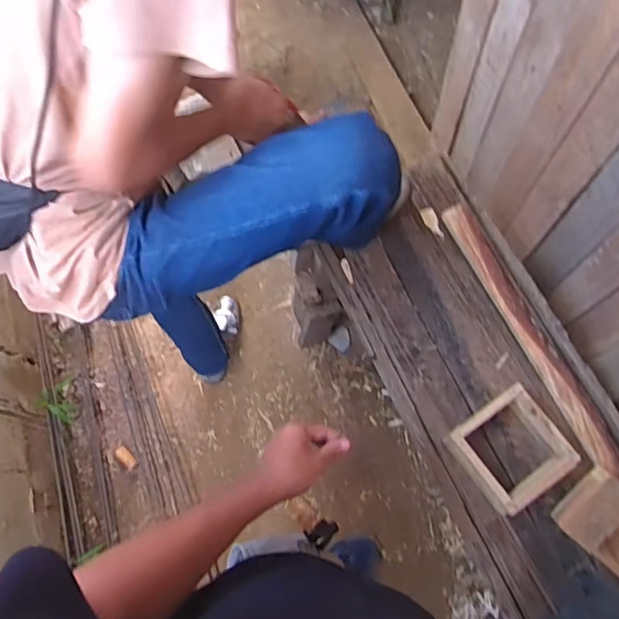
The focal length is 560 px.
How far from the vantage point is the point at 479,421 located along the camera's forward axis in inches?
35.08

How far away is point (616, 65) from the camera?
31.37 inches

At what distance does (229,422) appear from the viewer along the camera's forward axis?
1.60m

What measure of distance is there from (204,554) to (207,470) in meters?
1.08

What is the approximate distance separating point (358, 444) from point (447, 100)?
3.005 feet

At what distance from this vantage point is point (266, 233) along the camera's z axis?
0.62 meters

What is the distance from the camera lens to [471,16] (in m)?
1.09

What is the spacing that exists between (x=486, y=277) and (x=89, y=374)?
121.5cm

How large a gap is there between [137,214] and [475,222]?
2.116ft

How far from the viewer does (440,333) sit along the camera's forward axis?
3.339 feet

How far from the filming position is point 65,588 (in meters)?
0.36

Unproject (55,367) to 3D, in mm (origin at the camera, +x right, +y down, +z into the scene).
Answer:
(-763, 175, 1673)

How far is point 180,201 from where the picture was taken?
2.178ft

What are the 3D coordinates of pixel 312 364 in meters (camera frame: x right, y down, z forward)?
(0.010, 0.163, 1.634)

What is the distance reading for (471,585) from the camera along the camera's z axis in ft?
4.48

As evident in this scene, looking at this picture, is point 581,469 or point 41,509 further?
point 41,509

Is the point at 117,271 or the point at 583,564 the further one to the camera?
the point at 583,564

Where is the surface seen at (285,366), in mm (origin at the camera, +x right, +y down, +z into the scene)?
(-70, 169, 1640)

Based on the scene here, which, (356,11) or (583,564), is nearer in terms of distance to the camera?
(583,564)

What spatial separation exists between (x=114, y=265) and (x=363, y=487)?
1035 millimetres

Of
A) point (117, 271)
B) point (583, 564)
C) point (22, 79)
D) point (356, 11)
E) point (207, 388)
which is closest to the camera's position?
point (22, 79)

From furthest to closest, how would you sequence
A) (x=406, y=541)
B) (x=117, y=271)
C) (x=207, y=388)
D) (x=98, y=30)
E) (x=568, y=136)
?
1. (x=207, y=388)
2. (x=406, y=541)
3. (x=568, y=136)
4. (x=117, y=271)
5. (x=98, y=30)

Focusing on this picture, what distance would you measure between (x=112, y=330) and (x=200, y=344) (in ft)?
1.15
